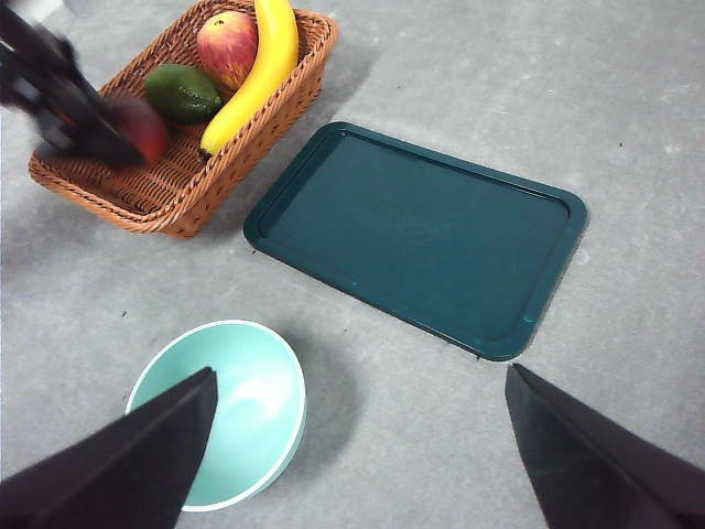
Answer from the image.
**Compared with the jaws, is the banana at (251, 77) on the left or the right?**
Easy: left.

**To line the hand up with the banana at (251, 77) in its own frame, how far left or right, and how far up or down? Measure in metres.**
The sideways and vertical offset from the gripper's axis to the banana at (251, 77) is 0.106 metres to the left and 0.065 metres up.

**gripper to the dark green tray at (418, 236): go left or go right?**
I'm going with right.

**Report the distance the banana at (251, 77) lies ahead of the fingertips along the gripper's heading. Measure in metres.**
The banana at (251, 77) is 0.412 metres ahead.

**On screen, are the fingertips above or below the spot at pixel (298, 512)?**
In the 2D image, the fingertips are above the spot at pixel (298, 512).

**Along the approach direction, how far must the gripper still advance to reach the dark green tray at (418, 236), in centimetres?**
29.7 centimetres ahead.

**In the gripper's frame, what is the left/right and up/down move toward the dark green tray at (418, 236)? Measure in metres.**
It's 0.048 metres to the right and 0.059 metres down in the gripper's frame.

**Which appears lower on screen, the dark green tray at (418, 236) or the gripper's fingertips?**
In the frame, the gripper's fingertips appear lower than the dark green tray at (418, 236).

